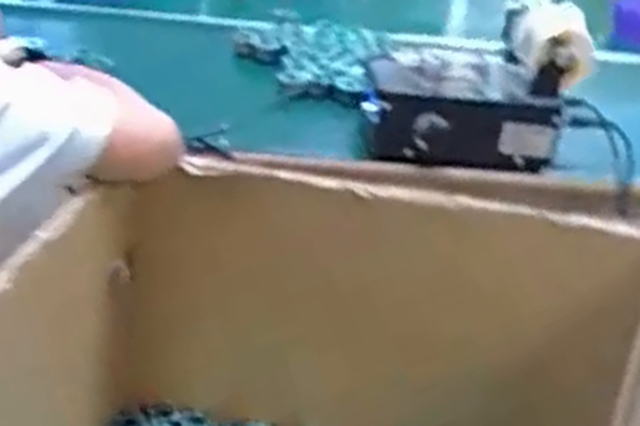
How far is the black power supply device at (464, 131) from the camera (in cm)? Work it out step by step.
Edges: (368, 127), (559, 136)
Real size ≈ 18.5 cm
Size in the image = √((559 − 368)² + (136 − 127)²) = 191 px
Focal length ≈ 1020 px
Depth = focal length × real size ÷ size in the image = 1020 × 18.5 ÷ 191 = 98.8 cm
